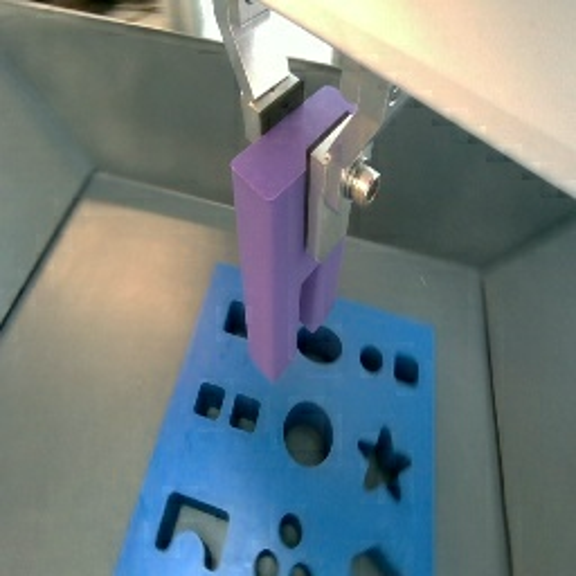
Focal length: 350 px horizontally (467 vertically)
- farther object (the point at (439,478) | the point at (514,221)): The point at (514,221).
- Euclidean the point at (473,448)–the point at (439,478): 4.5 centimeters.
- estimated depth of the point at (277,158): 12.7 centimeters.
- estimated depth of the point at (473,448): 34.9 centimeters.
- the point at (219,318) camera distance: 34.4 centimeters.
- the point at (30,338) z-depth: 38.0 centimeters.
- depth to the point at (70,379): 36.2 centimeters.
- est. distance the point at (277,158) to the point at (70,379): 33.8 centimeters.
